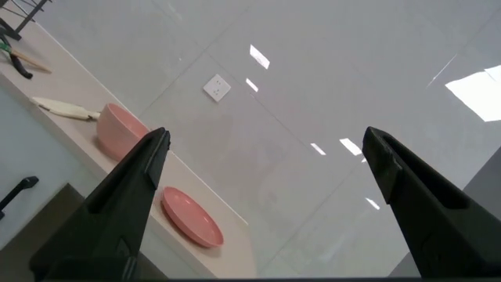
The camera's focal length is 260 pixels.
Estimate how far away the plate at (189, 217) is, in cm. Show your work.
Actual size ≈ 16.5 cm
Edge pixels: (161, 192), (220, 246)
Apparent size = √((220 − 161)² + (246 − 192)²) = 80 px
Depth = focal length × actual size / apparent size = 260 × 16.5 / 80 = 53.6 cm
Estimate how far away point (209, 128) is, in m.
1.075
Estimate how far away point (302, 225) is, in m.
1.063
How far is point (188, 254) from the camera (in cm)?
44.4
